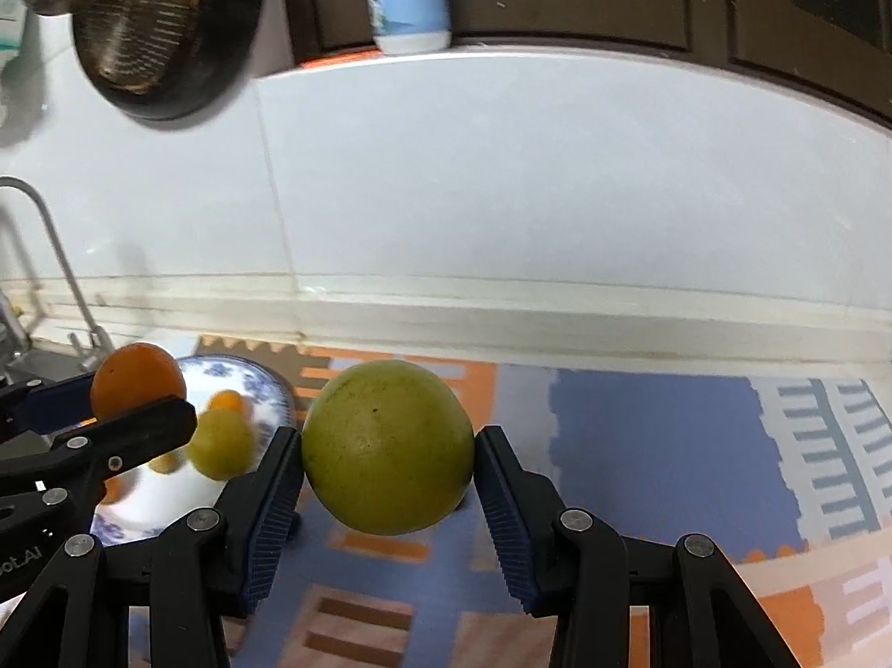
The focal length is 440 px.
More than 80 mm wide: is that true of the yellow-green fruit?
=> No.
